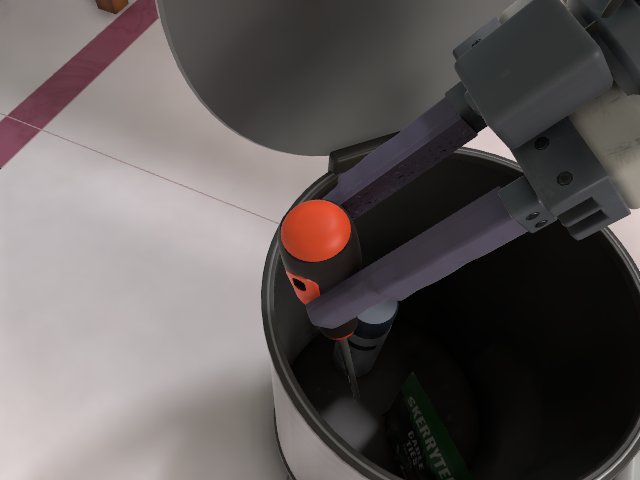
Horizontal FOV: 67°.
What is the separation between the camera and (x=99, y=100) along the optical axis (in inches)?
33.64

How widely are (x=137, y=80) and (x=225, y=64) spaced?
0.720 m

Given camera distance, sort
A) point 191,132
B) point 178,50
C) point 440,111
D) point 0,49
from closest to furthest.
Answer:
point 440,111, point 178,50, point 191,132, point 0,49

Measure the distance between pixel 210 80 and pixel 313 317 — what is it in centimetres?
13.7

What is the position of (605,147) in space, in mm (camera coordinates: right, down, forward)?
(86, -28, 147)

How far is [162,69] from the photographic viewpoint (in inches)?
35.65

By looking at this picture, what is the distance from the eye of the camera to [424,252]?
0.190 metres

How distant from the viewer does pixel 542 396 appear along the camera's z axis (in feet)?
1.390

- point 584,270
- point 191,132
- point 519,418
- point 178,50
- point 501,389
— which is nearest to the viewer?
point 178,50

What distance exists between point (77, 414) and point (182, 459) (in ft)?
0.456

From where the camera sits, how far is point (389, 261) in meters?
0.200

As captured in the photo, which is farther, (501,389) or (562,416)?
(501,389)

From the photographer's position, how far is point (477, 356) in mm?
558

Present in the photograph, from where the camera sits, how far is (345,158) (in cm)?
34.0

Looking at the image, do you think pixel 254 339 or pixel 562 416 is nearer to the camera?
pixel 562 416

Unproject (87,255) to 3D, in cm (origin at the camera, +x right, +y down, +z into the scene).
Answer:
(-33.0, 2.2, 69.2)

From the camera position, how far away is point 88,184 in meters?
0.757

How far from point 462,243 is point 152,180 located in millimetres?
674

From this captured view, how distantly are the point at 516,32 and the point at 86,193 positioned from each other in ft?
2.391

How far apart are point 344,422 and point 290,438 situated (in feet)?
0.650

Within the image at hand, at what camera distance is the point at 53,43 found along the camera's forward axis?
928 millimetres

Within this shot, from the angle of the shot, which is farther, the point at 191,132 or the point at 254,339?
the point at 191,132

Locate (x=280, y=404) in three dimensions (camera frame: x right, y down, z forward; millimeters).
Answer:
(-28, 118, 349)
